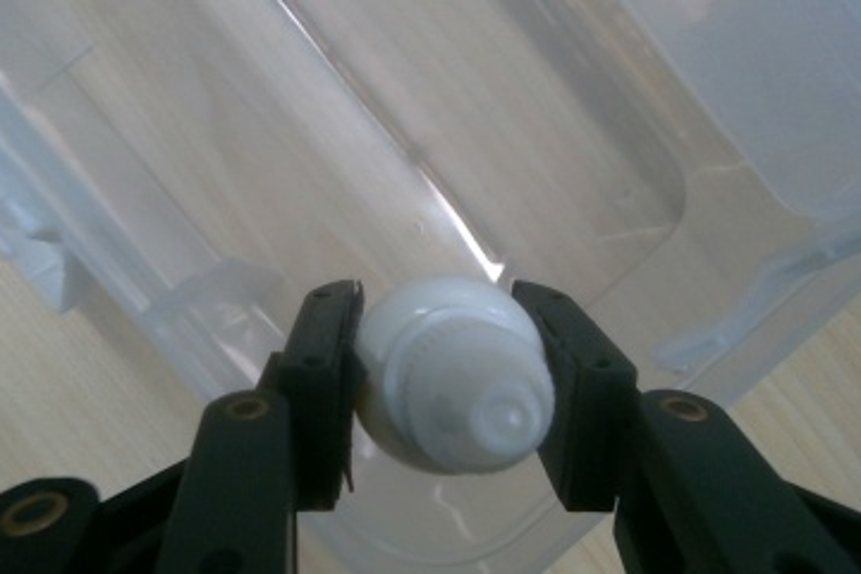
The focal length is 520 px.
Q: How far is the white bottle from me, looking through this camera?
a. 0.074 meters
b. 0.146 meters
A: a. 0.074 meters
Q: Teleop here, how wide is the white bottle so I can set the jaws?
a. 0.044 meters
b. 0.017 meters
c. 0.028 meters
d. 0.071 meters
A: c. 0.028 meters
